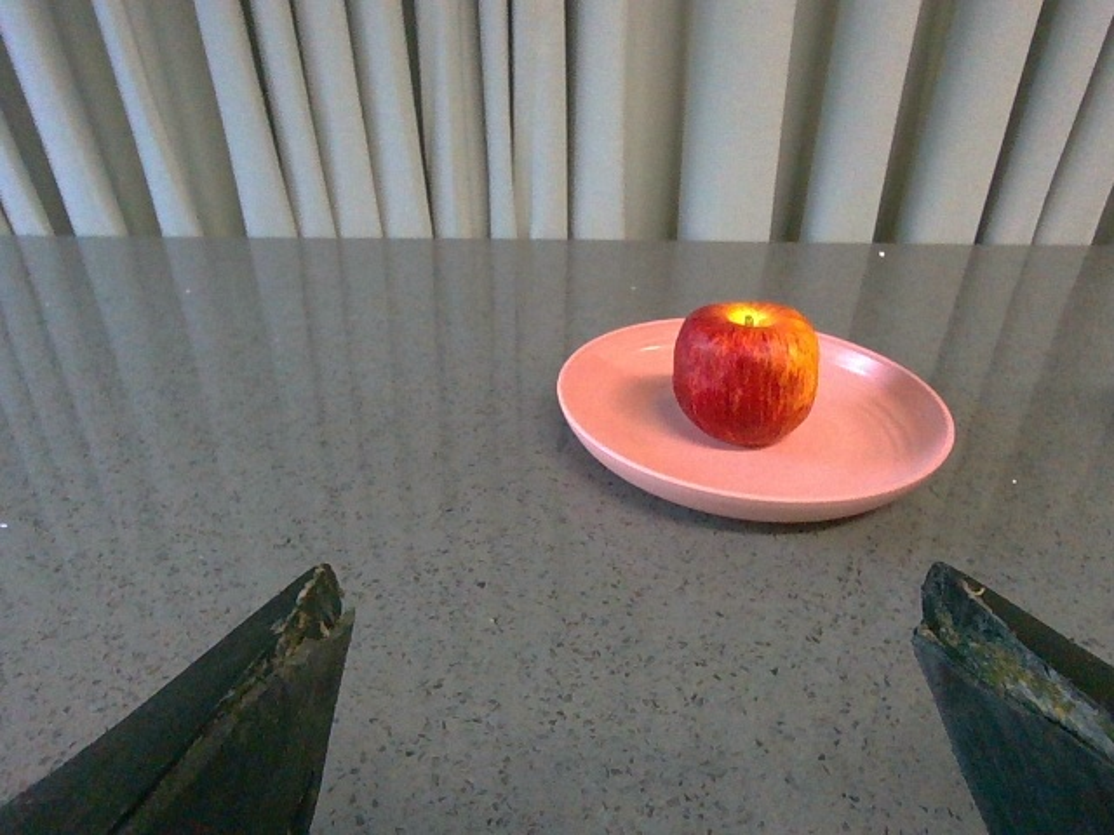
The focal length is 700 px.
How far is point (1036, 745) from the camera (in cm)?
7.7
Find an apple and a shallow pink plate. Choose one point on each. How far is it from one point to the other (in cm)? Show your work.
Apple: at (744, 355), depth ≈ 31.5 cm
Shallow pink plate: at (876, 434), depth ≈ 35.4 cm
Gap across the image ≈ 8.6 cm
Depth gap = 35.4 − 31.5 = 3.9 cm
Total distance = √(gap across the image² + depth gap²) = √(8.6² + 3.9²) = 9.4 cm
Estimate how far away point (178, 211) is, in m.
0.712
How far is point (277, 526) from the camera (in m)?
0.301
